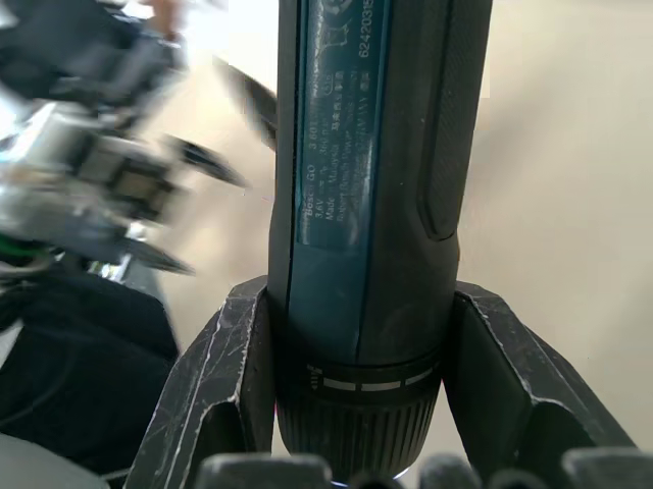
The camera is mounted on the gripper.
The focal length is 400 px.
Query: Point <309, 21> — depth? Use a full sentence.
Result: Point <309, 21> is at a depth of 60 millimetres.
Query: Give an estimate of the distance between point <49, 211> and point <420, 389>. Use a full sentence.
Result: Taking depth into account, point <49, 211> and point <420, 389> are 277 millimetres apart.
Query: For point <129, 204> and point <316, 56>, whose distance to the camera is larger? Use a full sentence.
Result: From the camera's viewpoint, the farther of point <129, 204> and point <316, 56> is point <129, 204>.
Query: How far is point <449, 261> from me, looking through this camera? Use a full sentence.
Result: In camera coordinates, point <449, 261> has a depth of 70 millimetres.
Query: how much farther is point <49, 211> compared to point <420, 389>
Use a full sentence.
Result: The distance from the camera to point <49, 211> exceeds that to point <420, 389> by 184 millimetres.
